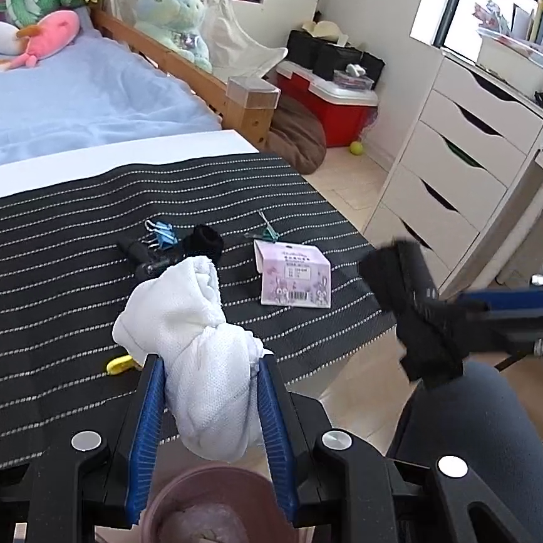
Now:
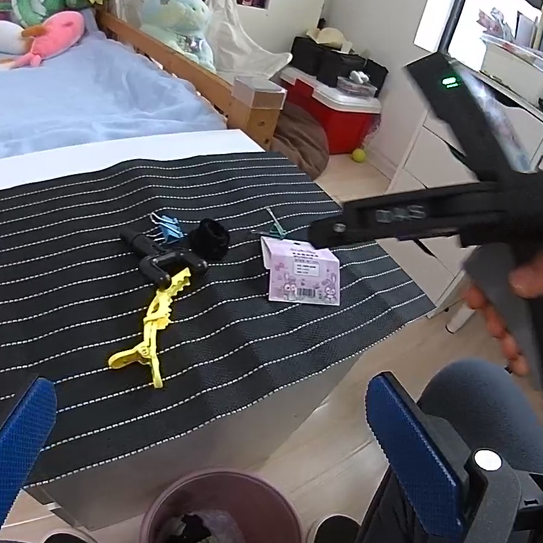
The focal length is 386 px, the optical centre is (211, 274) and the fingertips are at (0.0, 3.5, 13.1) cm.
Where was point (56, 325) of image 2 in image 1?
[56, 333]
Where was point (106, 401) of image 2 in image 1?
[106, 405]
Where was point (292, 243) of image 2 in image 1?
[284, 247]
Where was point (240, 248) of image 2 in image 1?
[233, 252]
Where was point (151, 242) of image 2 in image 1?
[147, 249]
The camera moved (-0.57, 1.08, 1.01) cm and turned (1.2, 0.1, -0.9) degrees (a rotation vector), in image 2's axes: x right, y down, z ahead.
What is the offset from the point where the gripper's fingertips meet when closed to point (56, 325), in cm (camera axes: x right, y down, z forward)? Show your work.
Same point in image 1: (56, 333)
Lens distortion: noticeable, but triangulation still works here
Without the rotation = (56, 333) rotated by (-1.2, -0.1, 0.9) degrees = (54, 339)
Disparity in y = 339 − 325 = 14 px
Pixels from centre = 339 − 274 = 65 px
Depth = (focal length × move down − pixels from centre × move ahead) / disparity = (386 × 1.08 − 65 × 1.01) / 14 = (416.88 − 65.65) / 14 = 351.23 / 14 = 25.1 cm
Right of the camera ≈ -10.8 cm
Down from the camera ≈ 3.6 cm
From the fingertips = (right, down, depth) − fingertips = (-10.8, 3.6, 25.1) − (0.0, 3.5, 13.1) = (-10.8, 0.1, 12.0) cm
Is that point where the fingertips would close? no
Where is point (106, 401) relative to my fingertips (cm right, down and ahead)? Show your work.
Same point in image 1: (106, 405)
Lens distortion: too large to triangulate
Depth ≈ 22.6 cm
Right of the camera ≈ -6.6 cm
Down from the camera ≈ 8.0 cm
From the fingertips = (right, down, depth) − fingertips = (-6.6, 8.0, 22.6) − (0.0, 3.5, 13.1) = (-6.6, 4.5, 9.5) cm
Is that point where the fingertips would close? no
